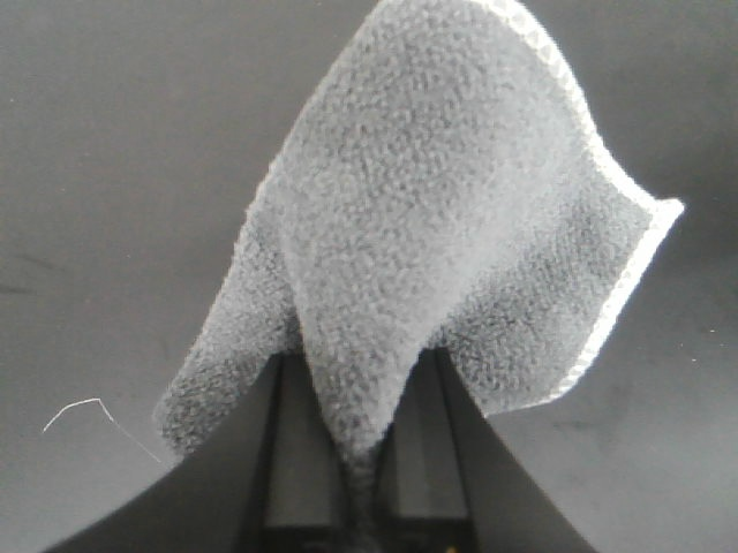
Query: Which has the larger depth value, the gray cloth @ (462, 232) or point (594, 464)?
Result: point (594, 464)
Query: Is the distance from the camera to point (594, 63) smaller than the distance from the camera to point (459, 386)? Yes or no?
Result: no
Query: What's the depth to point (642, 395)? A rough figure will do. Spell it out.
Result: three hundred fifty-three millimetres
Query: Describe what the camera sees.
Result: A fuzzy gray cloth with white edging is bunched up at the dark gripper fingers over a dark gray surface.
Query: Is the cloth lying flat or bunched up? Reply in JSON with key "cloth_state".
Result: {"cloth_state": "bunched up"}
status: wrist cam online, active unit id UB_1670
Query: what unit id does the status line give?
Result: The active unit id is UB_1670.
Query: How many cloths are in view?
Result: There is one cloth in view.
Query: Is point (332, 457) nearer to the camera than point (77, 464), or the other way round?
Result: point (332, 457)
